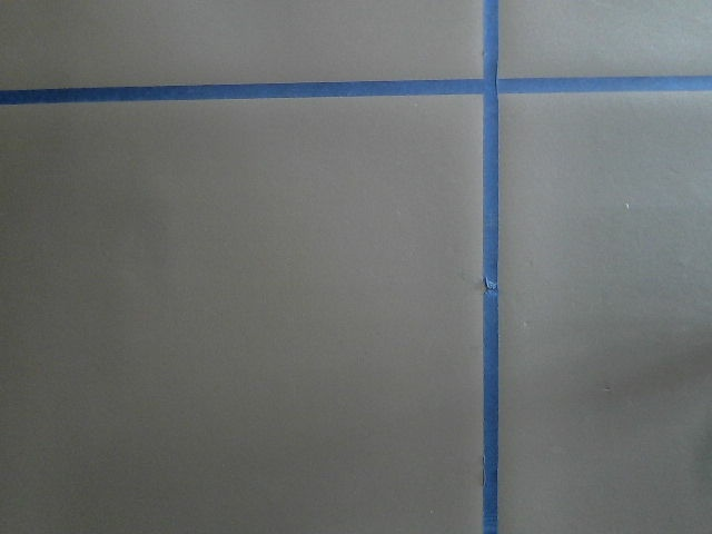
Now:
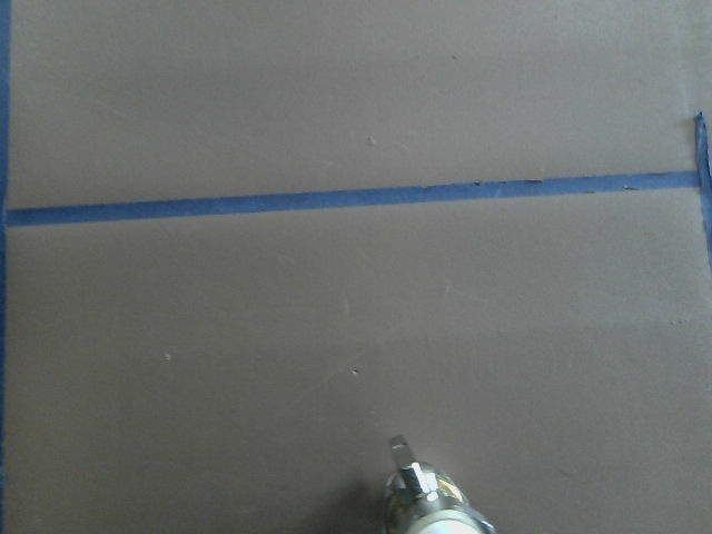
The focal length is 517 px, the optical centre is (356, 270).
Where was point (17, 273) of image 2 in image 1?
[507, 131]
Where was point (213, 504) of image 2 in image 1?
[658, 322]
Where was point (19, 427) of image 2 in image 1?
[508, 254]
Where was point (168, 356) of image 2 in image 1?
[627, 205]
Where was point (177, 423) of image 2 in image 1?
[632, 258]
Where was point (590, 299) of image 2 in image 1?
out of view
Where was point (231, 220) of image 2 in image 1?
[684, 96]
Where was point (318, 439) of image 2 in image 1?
out of view
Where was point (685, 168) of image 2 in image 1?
out of view
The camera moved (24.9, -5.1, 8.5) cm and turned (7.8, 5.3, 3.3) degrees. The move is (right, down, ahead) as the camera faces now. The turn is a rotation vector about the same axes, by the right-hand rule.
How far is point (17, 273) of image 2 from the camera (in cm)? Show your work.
Same point in image 1: (507, 131)
Lens distortion: small
With the camera's turn undone = (507, 131) rotated by (-7.8, -5.3, -3.3) degrees = (447, 200)
Disparity in x = 447 - 17 = 430 px
Pixels from centre = 447 - 356 = 91 px
Depth = (focal length * move right - pixels from centre * move ahead) / disparity = (517 * 24.9 - 91 * 8.5) / 430 = (12873.3 - 773.5) / 430 = 12099.8 / 430 = 28.1 cm
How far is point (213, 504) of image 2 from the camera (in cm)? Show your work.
Same point in image 1: (658, 322)
Lens distortion: small
With the camera's turn undone = (658, 322) rotated by (-7.8, -5.3, -3.3) degrees = (607, 374)
Disparity in x = 607 - 213 = 394 px
Pixels from centre = 607 - 356 = 251 px
Depth = (focal length * move right - pixels from centre * move ahead) / disparity = (517 * 24.9 - 251 * 8.5) / 394 = (12873.3 - 2133.5) / 394 = 10739.8 / 394 = 27.3 cm
